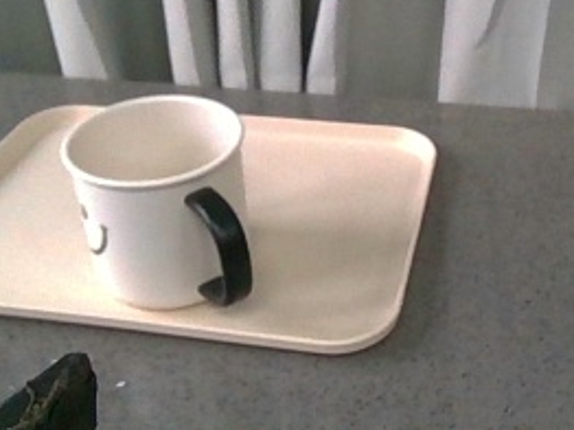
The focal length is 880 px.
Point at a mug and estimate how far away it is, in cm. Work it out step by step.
Position in the image: (134, 154)
Endpoints: (149, 98), (163, 308)
Size in the image = √((163 − 149)² + (308 − 98)²) = 210 px
Real size ≈ 12.2 cm
Depth = focal length × real size ÷ size in the image = 880 × 12.2 ÷ 210 = 51.1 cm
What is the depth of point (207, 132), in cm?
48.8
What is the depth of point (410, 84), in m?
0.697
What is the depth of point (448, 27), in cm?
64.5
